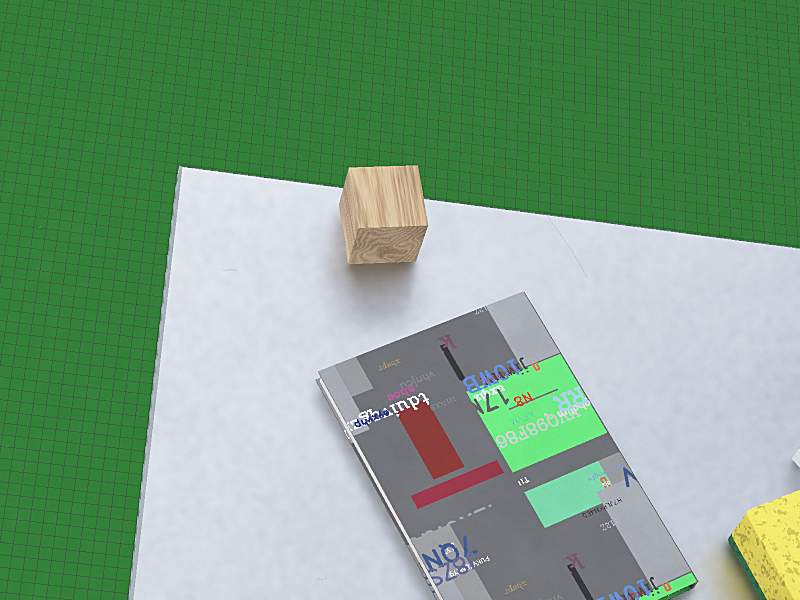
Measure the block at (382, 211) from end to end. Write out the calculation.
Physical span ≈ 5.4 cm
Edge pixels: (381, 167), (385, 262)
Span in pixels = √((385 - 381)² + (262 - 167)²) = 95 px
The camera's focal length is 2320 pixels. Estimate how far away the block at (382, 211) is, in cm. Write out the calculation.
Distance = focal length · physical span / span in pixels = 2320 · 5.4 / 95 = 131.9 cm
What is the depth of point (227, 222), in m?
1.31
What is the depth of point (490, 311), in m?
1.30
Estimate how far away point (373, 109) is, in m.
2.51
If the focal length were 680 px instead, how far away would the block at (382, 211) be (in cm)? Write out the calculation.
Distance = focal length · physical span / span in pixels = 680 · 5.4 / 95 = 38.7 cm
